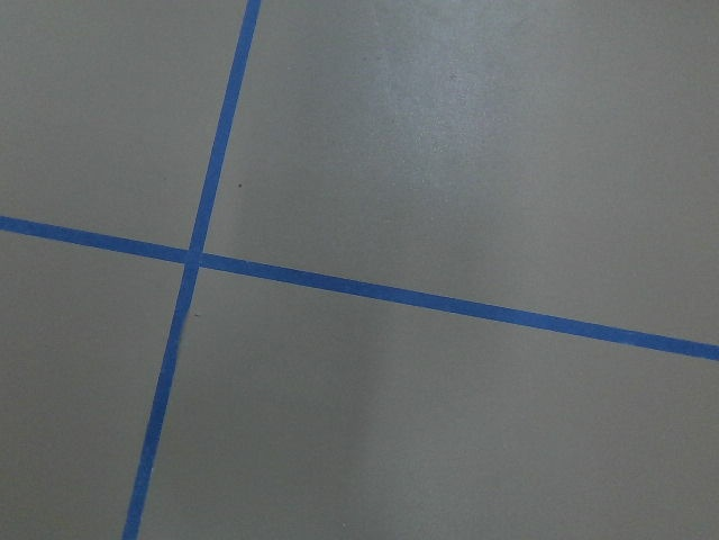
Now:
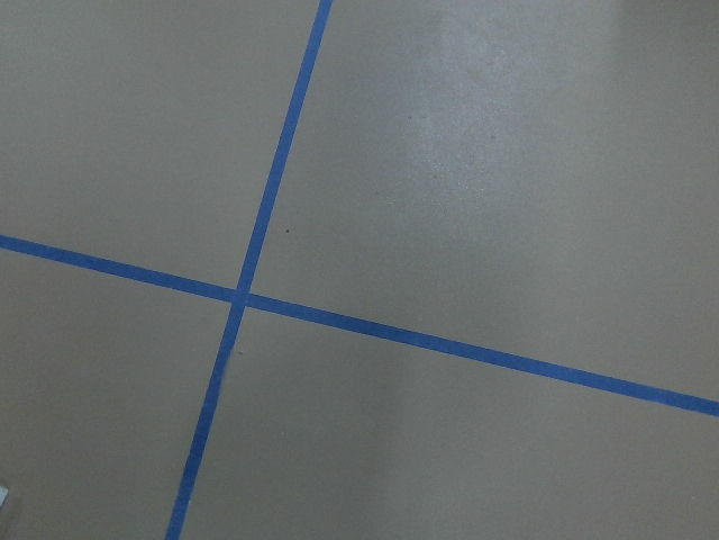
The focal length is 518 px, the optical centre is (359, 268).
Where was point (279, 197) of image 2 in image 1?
[229, 150]
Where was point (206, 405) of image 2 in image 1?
[163, 371]
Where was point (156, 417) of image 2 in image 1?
[112, 387]
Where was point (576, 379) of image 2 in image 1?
[545, 325]
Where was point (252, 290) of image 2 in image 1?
[205, 250]
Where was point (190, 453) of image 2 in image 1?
[150, 421]
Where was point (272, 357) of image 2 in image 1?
[230, 318]
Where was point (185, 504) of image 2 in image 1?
[148, 473]
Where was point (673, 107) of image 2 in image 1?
[640, 37]
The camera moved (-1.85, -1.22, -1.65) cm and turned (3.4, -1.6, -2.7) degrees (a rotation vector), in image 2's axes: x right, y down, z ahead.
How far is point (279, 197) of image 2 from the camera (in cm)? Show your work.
Match in image 1: (229, 150)
Lens distortion: small
Corrected for the turn = (229, 150) rotated by (-3.4, 1.6, 2.7) degrees = (251, 177)
Shift in x = 251 - 279 = -28 px
Pixels from centre = 251 - 359 = -108 px
Depth = (focal length * move right - pixels from centre * move ahead) / shift = (518 * (-1.85) - (-108) * (-1.65)) / (-28) = (-958.3 - 178.2) / (-28) = -1136.5 / (-28) = 40.6 cm
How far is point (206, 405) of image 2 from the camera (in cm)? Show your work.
Match in image 1: (163, 371)
Lens distortion: small
Corrected for the turn = (163, 371) rotated by (-3.4, 1.6, 2.7) degrees = (172, 393)
Shift in x = 172 - 206 = -34 px
Pixels from centre = 172 - 359 = -187 px
Depth = (focal length * move right - pixels from centre * move ahead) / shift = (518 * (-1.85) - (-187) * (-1.65)) / (-34) = (-958.3 - 308.55) / (-34) = -1266.85 / (-34) = 37.3 cm
